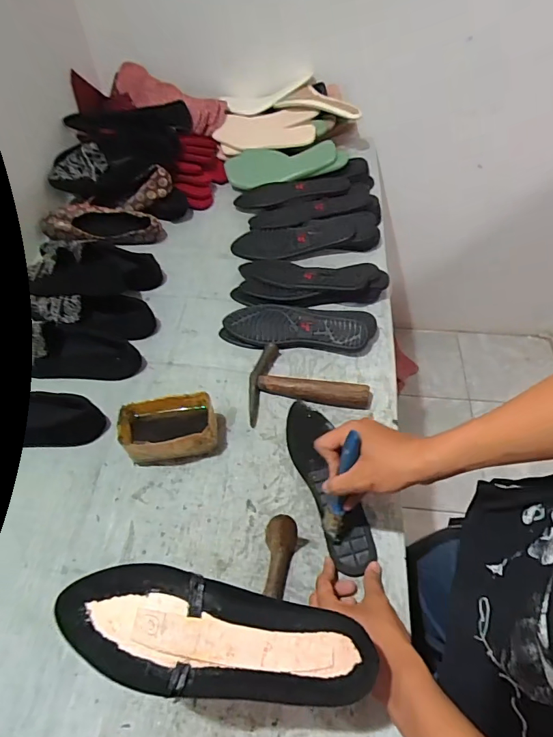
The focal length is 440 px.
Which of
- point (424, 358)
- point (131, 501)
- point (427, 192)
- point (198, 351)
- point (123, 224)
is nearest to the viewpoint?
point (131, 501)

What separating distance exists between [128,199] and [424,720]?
37.19 inches

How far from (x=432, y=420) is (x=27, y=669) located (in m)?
1.290

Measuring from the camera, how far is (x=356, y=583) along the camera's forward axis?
522mm

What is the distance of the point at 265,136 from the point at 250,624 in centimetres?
101.6

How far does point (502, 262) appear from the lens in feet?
5.414

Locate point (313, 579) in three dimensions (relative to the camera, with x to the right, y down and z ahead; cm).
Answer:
(4.4, 25.4, 52.6)

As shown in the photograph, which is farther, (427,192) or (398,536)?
(427,192)

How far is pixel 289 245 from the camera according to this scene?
33.87 inches

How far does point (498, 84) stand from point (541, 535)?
1.317 m

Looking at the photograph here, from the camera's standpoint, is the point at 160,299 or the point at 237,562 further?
the point at 160,299

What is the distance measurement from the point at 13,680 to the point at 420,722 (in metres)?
0.431

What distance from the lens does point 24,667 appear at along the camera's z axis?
0.488m

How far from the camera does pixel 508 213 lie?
5.026 feet

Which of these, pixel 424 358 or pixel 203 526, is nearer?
pixel 203 526

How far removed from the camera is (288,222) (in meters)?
0.874

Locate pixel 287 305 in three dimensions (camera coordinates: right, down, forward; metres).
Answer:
(0.020, -0.110, 0.758)

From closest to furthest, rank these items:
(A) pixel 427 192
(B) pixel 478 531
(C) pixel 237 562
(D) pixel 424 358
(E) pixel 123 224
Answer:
(B) pixel 478 531
(C) pixel 237 562
(E) pixel 123 224
(A) pixel 427 192
(D) pixel 424 358

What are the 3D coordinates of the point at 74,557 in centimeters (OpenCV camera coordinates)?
(-25.4, 23.8, 55.1)

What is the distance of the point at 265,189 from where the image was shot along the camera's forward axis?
975 millimetres

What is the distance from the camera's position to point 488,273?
1681 mm

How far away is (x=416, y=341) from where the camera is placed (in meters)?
1.759

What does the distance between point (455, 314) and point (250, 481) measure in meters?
1.432
